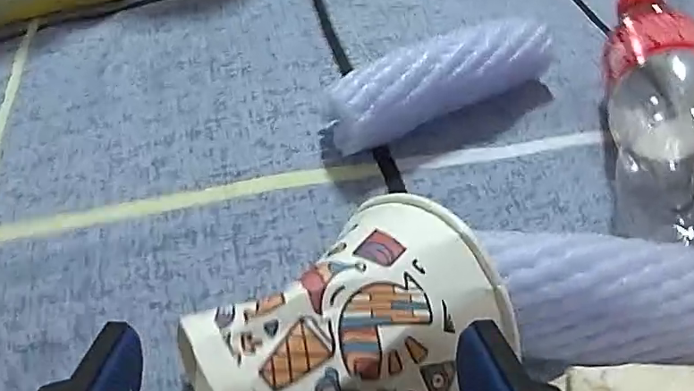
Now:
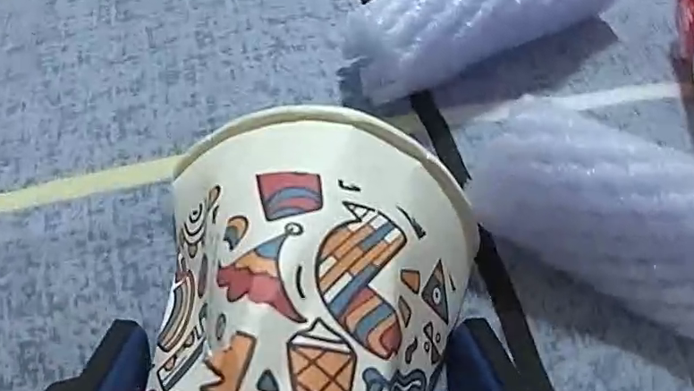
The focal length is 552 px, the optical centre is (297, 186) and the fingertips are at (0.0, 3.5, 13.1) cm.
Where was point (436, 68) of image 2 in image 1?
[386, 128]
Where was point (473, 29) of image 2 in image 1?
[415, 97]
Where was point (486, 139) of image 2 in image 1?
[427, 181]
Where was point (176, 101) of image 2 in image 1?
[198, 152]
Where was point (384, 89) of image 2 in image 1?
[346, 145]
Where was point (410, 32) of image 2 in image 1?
[366, 102]
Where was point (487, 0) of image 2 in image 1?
[428, 75]
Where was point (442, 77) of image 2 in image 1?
[392, 135]
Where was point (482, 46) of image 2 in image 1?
[424, 111]
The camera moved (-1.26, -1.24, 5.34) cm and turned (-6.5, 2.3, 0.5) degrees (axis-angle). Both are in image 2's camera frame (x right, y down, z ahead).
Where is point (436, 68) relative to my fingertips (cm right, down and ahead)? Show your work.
In image 1: (386, 128)
Lens distortion: small
Corrected for the turn = (386, 128) rotated by (6.5, -2.3, -0.5) degrees = (364, 63)
Disparity in x = 364 - 436 = -72 px
Pixels from centre = 364 - 297 = 67 px
Depth = (focal length × move right - pixels from centre × move ahead) / disparity = (552 × (-1.26) - 67 × 5.34) / (-72) = (-695.52 - 357.78) / (-72) = -1053.3 / (-72) = 14.6 cm
Right of the camera = (x - centre x) × depth / focal length = (436 - 297) × 14.6 / 552 = 3.7 cm
Down from the camera = (y - centre y) × depth / focal length = (68 - 186) × 14.6 / 552 = -3.1 cm
Offset = (right, down, depth) - fingertips = (3.7, -3.1, 14.6) - (0.0, 3.5, 13.1) = (3.7, -6.6, 1.5) cm
Between the fingers? no
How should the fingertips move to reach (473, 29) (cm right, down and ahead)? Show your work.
In image 1: (415, 97)
Lens distortion: too large to triangulate
Depth ≈ 14.3 cm
Right of the camera ≈ 4.9 cm
Down from the camera ≈ -4.4 cm
Offset = (right, down, depth) - fingertips = (4.9, -4.4, 14.3) - (0.0, 3.5, 13.1) = (4.9, -7.9, 1.2) cm
Between the fingers? no
